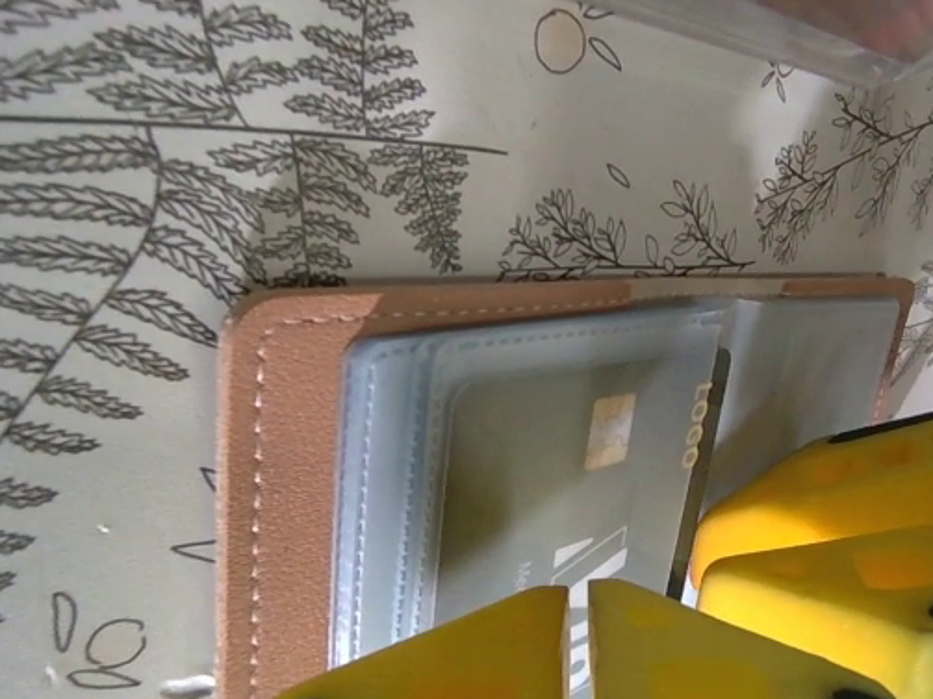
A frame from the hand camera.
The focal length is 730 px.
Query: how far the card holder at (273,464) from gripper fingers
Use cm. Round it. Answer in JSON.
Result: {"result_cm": 4}
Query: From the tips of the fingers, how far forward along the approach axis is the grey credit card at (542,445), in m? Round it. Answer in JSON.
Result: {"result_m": 0.02}
